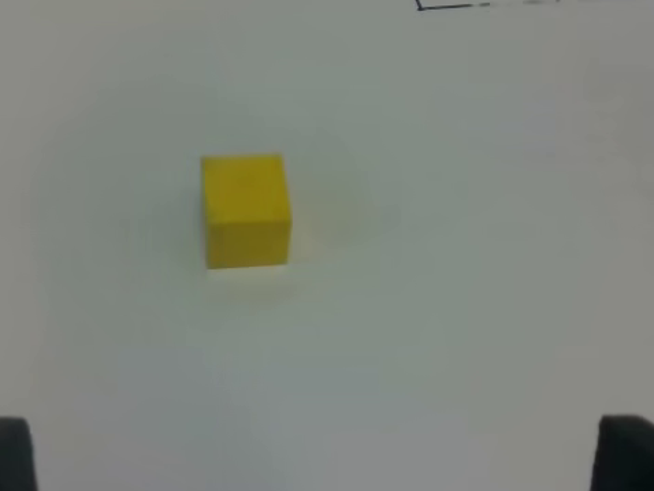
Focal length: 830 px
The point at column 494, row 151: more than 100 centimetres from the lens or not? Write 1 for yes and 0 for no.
0
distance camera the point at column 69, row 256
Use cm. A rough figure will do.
40
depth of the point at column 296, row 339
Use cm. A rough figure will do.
38
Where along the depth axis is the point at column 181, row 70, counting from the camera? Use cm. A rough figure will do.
47
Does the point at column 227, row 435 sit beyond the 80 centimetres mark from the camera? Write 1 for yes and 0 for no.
0
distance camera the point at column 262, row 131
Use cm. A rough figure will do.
45
